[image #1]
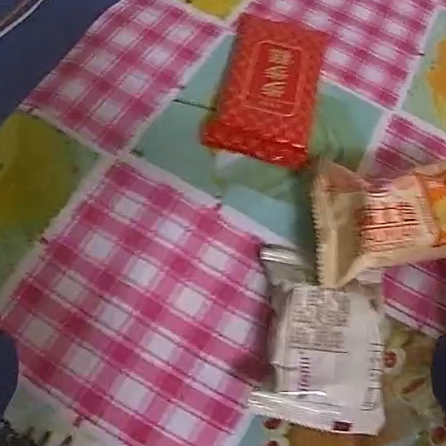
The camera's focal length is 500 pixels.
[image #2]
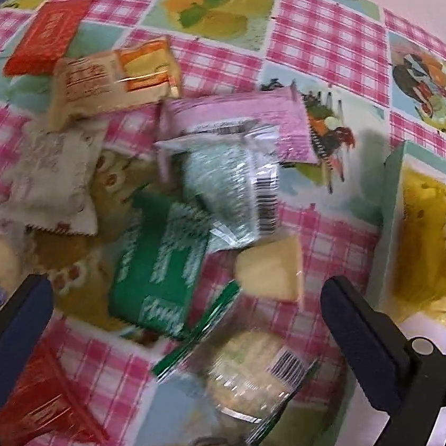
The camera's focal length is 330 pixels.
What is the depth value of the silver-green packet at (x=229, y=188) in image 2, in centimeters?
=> 16.8 centimeters
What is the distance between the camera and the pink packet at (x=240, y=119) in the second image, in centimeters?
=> 19.2 centimeters
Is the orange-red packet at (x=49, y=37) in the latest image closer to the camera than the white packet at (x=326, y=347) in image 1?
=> no
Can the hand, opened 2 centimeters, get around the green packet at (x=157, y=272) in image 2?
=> no
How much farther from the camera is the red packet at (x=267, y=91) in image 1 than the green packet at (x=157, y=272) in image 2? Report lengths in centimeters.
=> 13.2 centimeters
